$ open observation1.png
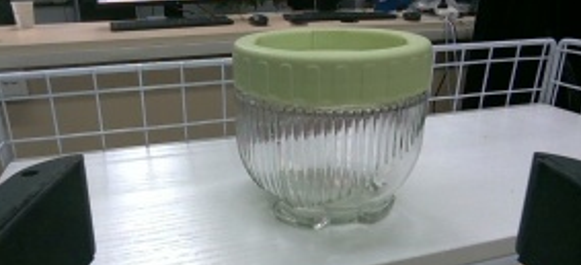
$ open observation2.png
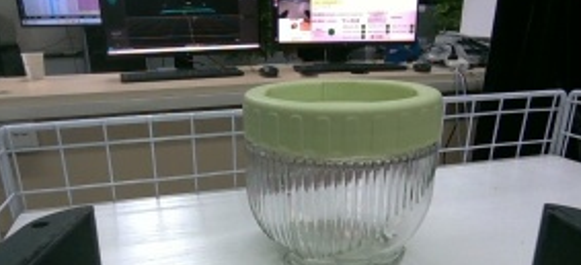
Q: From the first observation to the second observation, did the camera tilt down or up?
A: up
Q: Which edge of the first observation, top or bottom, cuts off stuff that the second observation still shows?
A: top
